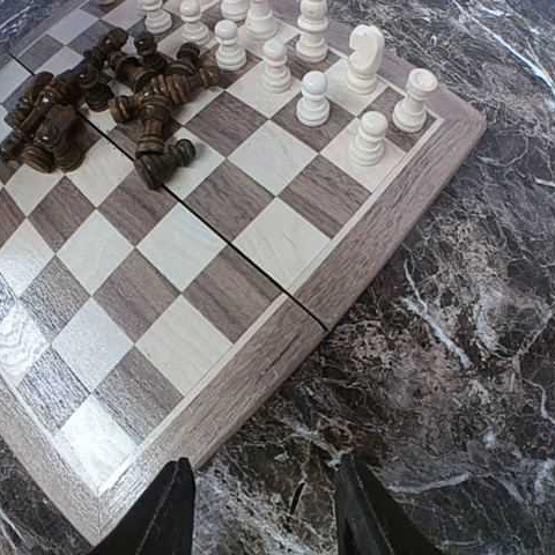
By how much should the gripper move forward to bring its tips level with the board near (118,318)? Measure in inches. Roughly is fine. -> The board is 3 in ahead.
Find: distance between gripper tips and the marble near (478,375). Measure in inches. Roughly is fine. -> 5 in from the fingertips.
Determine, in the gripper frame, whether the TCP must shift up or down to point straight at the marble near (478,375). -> Move down.
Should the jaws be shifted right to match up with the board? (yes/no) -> no
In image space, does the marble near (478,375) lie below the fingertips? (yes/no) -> No.
